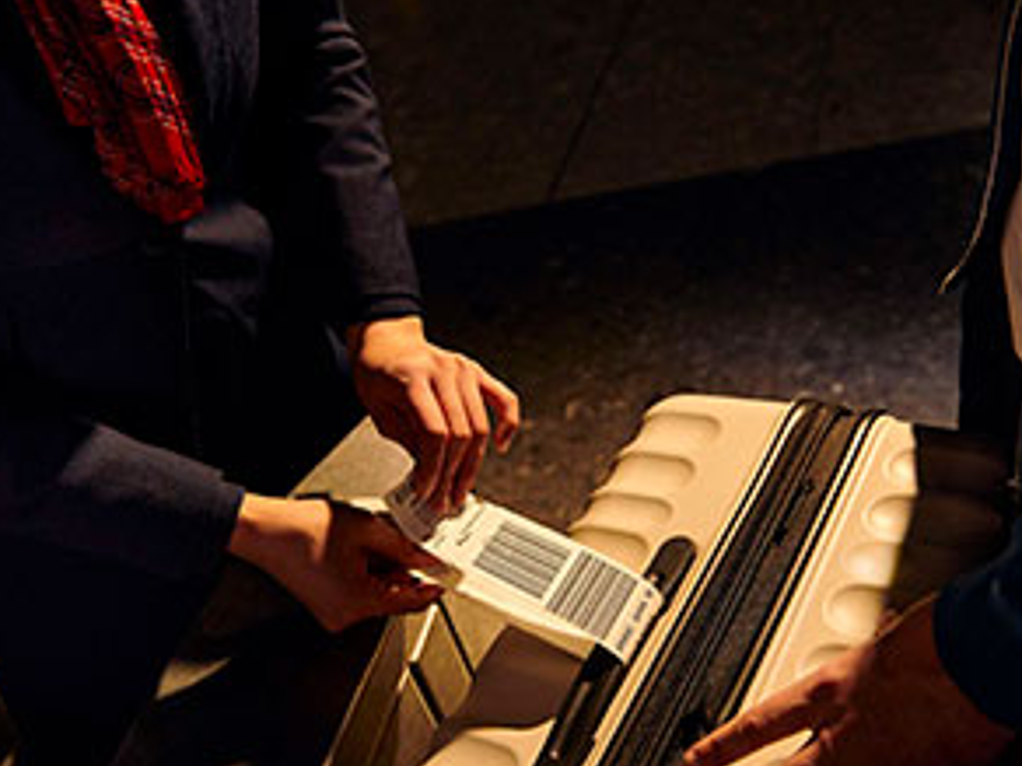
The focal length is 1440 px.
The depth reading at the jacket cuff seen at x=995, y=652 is 845 mm.
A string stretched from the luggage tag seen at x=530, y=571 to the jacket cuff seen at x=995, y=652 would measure 369 mm.
